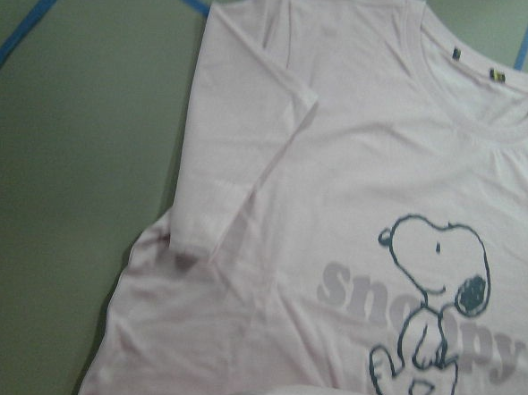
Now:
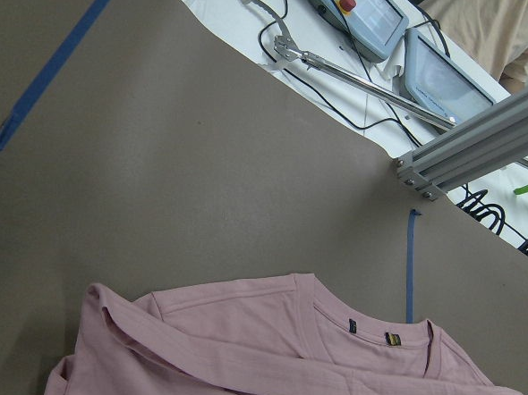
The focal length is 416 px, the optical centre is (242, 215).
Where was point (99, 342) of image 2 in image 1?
out of view
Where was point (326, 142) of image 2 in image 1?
out of view
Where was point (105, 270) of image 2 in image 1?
out of view
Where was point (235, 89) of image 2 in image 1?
out of view
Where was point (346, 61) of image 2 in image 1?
out of view
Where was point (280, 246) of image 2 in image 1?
out of view
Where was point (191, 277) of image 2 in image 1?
out of view
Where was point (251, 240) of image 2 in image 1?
out of view
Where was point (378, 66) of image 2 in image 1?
out of view
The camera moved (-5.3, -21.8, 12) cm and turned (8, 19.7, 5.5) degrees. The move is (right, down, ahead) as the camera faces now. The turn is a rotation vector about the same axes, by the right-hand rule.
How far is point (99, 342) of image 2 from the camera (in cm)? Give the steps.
Match in image 1: out of view, so can't triangulate
Depth by eye ≈ 25.9 cm
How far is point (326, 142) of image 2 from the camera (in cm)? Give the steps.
Match in image 1: out of view, so can't triangulate
Depth by eye ≈ 46.2 cm
